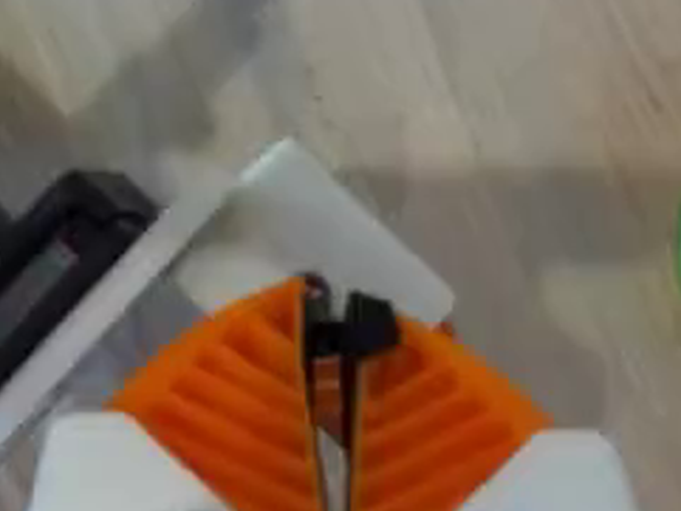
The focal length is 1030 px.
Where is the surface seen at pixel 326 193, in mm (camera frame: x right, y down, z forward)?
(-3, -13, 217)

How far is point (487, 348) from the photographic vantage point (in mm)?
396

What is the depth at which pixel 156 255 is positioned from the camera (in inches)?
7.97

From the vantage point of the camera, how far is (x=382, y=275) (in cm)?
22.0

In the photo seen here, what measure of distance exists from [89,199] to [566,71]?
0.765 feet

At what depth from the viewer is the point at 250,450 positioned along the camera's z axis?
0.472ft

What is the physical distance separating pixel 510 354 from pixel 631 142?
9.1 cm

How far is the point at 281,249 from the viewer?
21.5 cm

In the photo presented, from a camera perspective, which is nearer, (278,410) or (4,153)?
(278,410)

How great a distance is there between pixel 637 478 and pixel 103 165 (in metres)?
0.238

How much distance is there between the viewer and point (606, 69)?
15.14 inches

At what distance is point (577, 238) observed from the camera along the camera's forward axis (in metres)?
0.390

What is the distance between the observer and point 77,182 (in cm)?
20.3

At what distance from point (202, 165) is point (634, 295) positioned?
171 millimetres

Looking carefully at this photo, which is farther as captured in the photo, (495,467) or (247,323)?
(247,323)

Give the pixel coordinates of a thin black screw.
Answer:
(348, 331)

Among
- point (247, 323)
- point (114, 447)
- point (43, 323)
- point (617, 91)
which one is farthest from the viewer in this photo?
point (617, 91)

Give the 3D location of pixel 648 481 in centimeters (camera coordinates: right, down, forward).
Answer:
(11.8, 8.7, 39.7)
